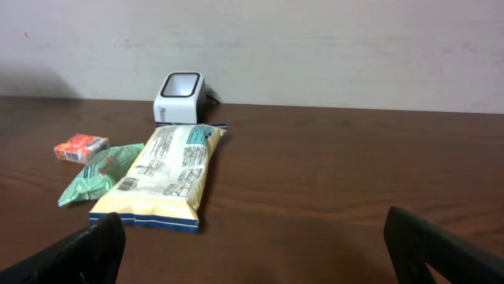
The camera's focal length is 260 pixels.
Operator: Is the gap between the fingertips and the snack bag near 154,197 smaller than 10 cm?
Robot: Nope
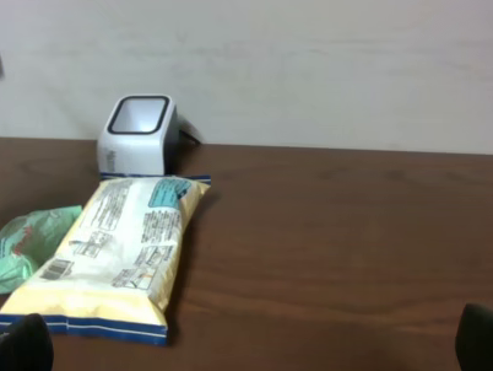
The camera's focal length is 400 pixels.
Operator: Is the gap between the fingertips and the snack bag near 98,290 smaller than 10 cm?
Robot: Nope
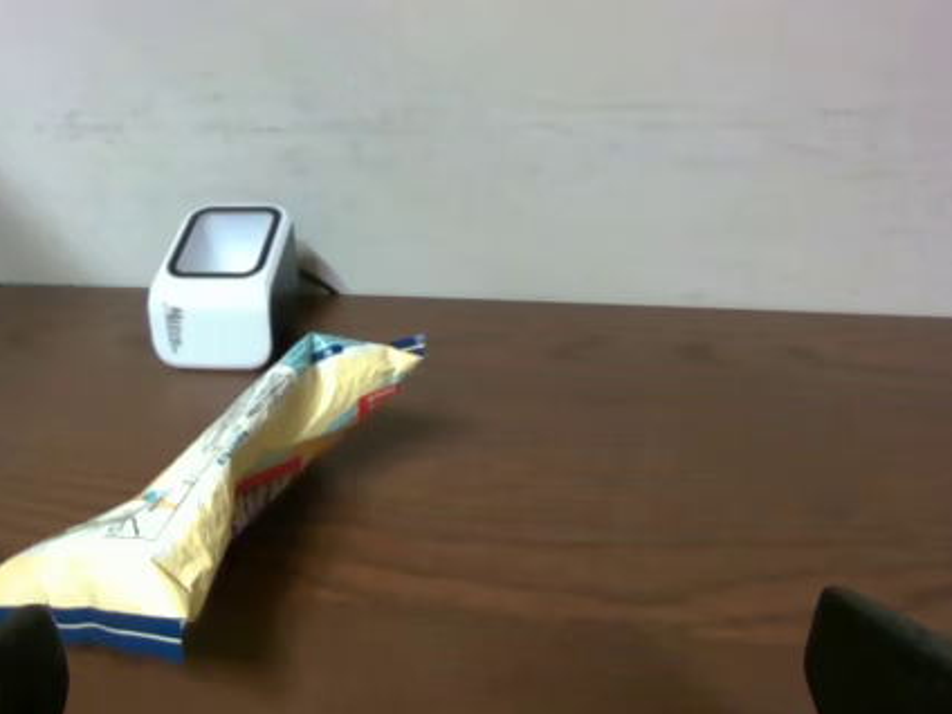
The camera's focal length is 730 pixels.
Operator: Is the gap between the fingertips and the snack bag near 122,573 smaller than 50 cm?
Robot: Yep
